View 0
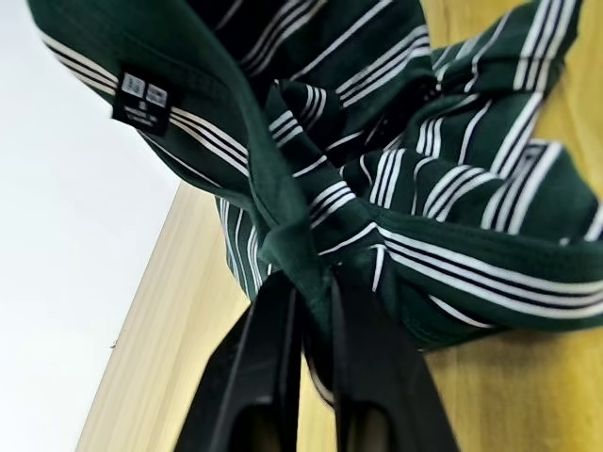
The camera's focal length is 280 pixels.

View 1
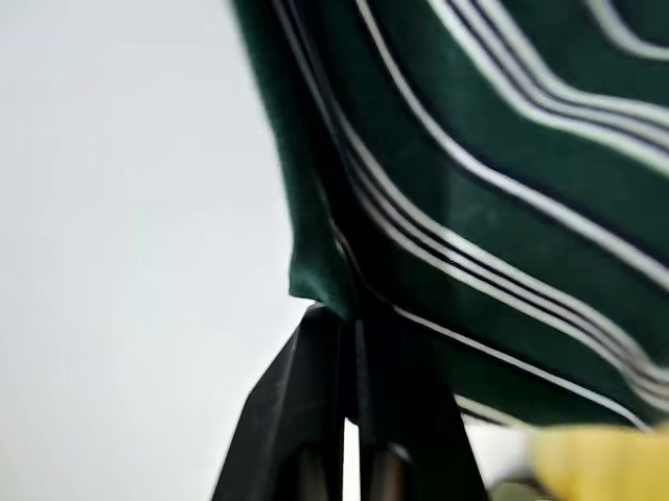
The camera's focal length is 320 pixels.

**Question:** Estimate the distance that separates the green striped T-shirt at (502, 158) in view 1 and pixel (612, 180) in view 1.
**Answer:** From the green striped T-shirt at (502, 158) in view 1 to pixel (612, 180) in view 1 it is 1.5 inches.

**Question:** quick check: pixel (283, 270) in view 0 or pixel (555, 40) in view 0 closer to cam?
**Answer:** Of pixel (283, 270) in view 0 and pixel (555, 40) in view 0, the camera is closer to pixel (283, 270) in view 0.

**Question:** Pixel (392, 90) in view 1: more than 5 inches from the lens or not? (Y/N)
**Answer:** N

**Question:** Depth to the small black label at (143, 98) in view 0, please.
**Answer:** Seen from the camera, the small black label at (143, 98) in view 0 lies at a depth of 3.8 inches.

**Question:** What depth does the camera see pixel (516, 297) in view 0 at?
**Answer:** The depth of pixel (516, 297) in view 0 is 3.1 inches.

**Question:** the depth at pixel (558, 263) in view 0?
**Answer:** The distance between the lens and pixel (558, 263) in view 0 is 2.8 inches.

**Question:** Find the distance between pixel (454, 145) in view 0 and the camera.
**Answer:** Along the camera's viewing axis, pixel (454, 145) in view 0 is 4.7 inches out.

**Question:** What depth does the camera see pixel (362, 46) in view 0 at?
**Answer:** Pixel (362, 46) in view 0 is at a depth of 4.7 inches.

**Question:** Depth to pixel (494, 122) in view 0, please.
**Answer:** Pixel (494, 122) in view 0 sits 4.3 inches from the camera.

